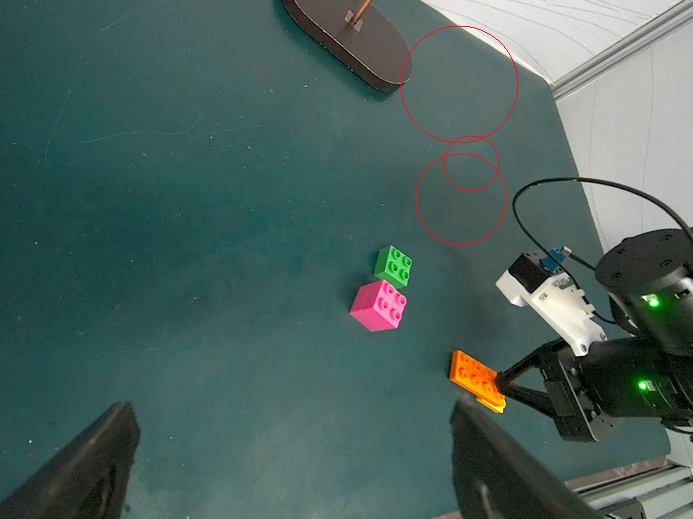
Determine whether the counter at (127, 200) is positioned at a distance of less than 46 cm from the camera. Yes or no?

yes

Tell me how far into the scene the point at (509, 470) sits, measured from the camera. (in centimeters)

8.0 cm

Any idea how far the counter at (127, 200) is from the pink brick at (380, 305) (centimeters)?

23.2 cm

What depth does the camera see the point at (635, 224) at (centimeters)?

71.1 cm

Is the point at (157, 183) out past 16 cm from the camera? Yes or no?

yes

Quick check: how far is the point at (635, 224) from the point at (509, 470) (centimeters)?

80.3 cm

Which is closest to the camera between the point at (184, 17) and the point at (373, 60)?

the point at (184, 17)

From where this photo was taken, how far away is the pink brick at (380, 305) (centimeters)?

32.8 cm

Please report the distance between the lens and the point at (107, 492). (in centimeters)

8.0 cm

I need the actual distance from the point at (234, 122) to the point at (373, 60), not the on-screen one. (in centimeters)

22.8 cm

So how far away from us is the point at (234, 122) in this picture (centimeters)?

32.6 cm

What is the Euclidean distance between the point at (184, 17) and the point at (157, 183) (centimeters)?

18.2 cm

